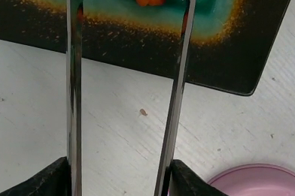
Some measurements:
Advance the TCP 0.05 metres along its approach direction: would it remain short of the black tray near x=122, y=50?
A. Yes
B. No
A

